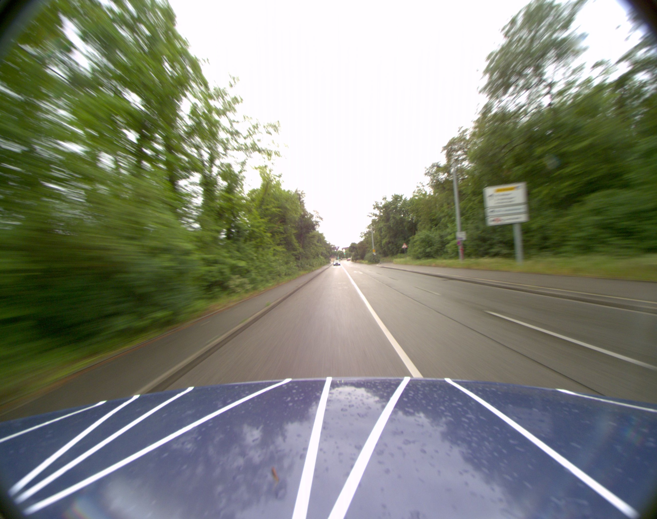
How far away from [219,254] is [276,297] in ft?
10.4

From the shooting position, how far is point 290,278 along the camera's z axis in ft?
58.7

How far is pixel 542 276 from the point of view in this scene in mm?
11061

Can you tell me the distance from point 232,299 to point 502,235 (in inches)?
732

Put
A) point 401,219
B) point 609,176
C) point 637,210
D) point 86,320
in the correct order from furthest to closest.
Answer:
1. point 401,219
2. point 609,176
3. point 637,210
4. point 86,320

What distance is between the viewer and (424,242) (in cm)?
2947

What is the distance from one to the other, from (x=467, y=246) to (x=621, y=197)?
42.6 ft

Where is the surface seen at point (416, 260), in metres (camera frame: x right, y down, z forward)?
(12.36, -0.29, 32.87)

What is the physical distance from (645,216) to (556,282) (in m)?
4.03

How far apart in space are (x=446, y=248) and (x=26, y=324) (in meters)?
28.2

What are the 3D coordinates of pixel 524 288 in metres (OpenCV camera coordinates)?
(7.59, 1.03, 9.01)

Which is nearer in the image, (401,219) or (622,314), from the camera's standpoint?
(622,314)

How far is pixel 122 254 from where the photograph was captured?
13.4 ft

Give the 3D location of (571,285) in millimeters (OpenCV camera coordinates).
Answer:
(8936, 861, 8536)

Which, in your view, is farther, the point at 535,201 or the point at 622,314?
the point at 535,201

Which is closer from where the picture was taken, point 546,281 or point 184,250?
point 184,250

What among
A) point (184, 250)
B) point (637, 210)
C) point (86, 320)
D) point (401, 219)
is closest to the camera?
point (86, 320)

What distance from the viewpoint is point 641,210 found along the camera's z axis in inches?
351

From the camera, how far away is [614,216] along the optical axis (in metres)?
9.55

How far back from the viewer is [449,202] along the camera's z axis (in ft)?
103

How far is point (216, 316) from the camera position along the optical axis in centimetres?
682

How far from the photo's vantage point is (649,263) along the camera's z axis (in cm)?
759

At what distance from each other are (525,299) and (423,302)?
3.21 m
